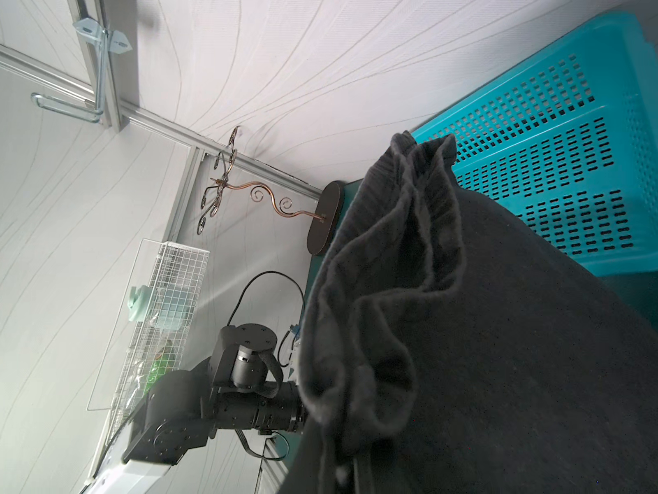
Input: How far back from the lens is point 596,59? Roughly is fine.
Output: 32 cm
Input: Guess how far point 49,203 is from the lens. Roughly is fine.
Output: 61 cm
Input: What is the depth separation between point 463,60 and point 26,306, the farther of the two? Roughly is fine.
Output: 20 cm
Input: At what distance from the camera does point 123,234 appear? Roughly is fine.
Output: 68 cm
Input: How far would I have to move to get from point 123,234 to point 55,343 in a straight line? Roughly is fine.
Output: 25 cm
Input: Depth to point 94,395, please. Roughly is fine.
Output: 63 cm
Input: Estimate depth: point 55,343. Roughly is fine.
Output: 61 cm
